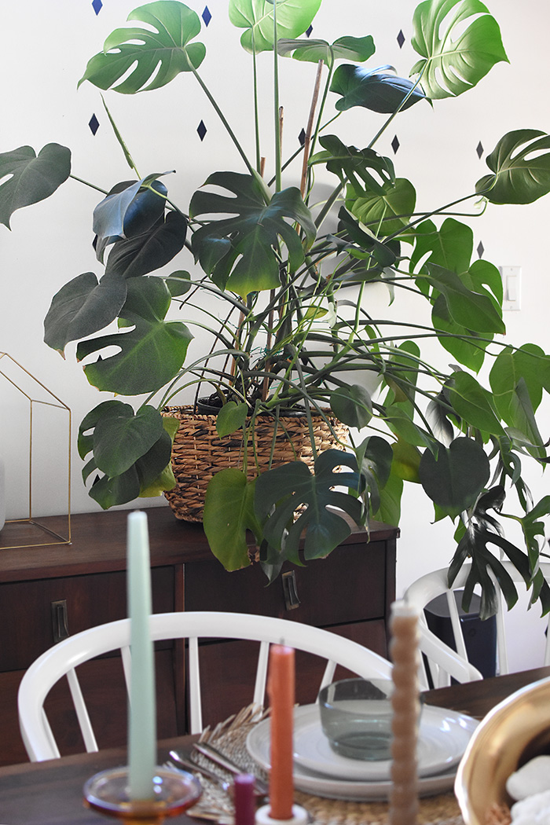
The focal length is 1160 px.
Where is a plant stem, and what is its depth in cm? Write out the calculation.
Position in the image: (256, 105)
Edge pixels: (253, 27), (262, 175)
Size in pixels = sqrt((262 - 253)^2 + (175 - 27)^2) = 148 px
Real size ≈ 33.7 cm
Distance = focal length * real size / size in pixels = 1160 * 33.7 / 148 = 264.1 cm
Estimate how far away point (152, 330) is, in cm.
224.8
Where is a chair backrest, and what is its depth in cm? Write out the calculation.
Position in the image: (172, 631)
Edge pixels: (20, 691), (386, 661)
Size in pixels = sqrt((386 - 20)^2 + (691 - 661)^2) = 367 px
Real size ≈ 58.8 cm
Distance = focal length * real size / size in pixels = 1160 * 58.8 / 367 = 185.9 cm
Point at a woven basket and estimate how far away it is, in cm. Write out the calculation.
Position in the image: (229, 452)
Edge pixels: (173, 468), (342, 424)
Size in pixels = sqrt((342 - 173)^2 + (468 - 424)^2) = 175 px
Real size ≈ 38.5 cm
Distance = focal length * real size / size in pixels = 1160 * 38.5 / 175 = 255.2 cm
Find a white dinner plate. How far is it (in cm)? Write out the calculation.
Position in the image: (379, 779)
Edge pixels: (256, 760), (463, 753)
Size in pixels = sqrt((463 - 256)^2 + (760 - 753)^2) = 207 px
Real size ≈ 24.2 cm
Distance = focal length * real size / size in pixels = 1160 * 24.2 / 207 = 135.6 cm
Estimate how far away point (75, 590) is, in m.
2.399
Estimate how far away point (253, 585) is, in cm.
259.5
